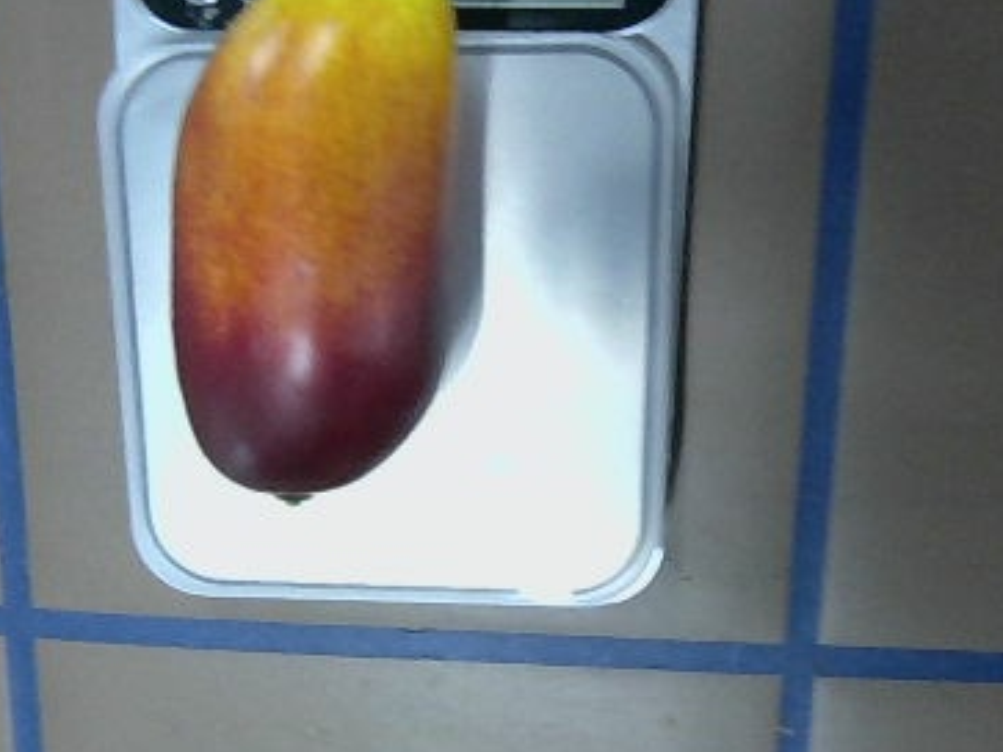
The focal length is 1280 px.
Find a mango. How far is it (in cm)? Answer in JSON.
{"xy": [310, 172], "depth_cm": 27.5}
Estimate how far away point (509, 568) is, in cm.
36.6
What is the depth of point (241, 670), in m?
0.395
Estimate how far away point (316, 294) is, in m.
0.276
